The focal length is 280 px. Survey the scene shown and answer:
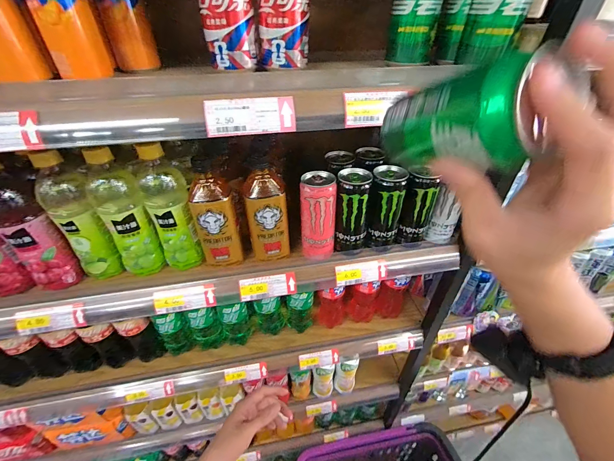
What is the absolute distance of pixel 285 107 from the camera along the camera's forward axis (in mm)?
306

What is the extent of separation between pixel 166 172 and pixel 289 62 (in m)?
0.234

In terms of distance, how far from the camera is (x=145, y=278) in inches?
18.26

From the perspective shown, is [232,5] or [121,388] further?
[121,388]

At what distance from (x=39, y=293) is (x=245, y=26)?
0.492m

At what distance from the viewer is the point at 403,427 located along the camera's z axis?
42.38 inches

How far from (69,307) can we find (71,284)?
0.120 feet

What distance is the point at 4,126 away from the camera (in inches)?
10.44

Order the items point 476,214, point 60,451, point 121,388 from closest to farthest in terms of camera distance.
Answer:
point 476,214 → point 121,388 → point 60,451

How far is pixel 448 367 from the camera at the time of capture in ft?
2.911

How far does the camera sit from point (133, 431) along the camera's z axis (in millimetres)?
753

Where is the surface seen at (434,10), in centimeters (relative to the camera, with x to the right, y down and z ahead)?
(16.6, -28.5, 36.3)

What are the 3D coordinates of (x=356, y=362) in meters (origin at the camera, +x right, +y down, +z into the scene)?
(0.135, 0.356, 0.758)

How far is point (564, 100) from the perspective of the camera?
0.133 m

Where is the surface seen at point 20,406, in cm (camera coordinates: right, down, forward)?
(-58.1, 35.6, 56.7)

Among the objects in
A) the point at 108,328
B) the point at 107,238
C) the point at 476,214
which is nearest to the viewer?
the point at 476,214

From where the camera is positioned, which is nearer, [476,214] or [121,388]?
[476,214]

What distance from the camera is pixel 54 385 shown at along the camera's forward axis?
607 mm

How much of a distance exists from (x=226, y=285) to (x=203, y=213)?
0.134 m

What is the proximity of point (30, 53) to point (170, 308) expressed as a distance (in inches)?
14.58

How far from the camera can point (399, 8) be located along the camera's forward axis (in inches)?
14.66

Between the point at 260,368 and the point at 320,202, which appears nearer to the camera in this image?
the point at 320,202

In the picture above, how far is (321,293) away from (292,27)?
0.477m
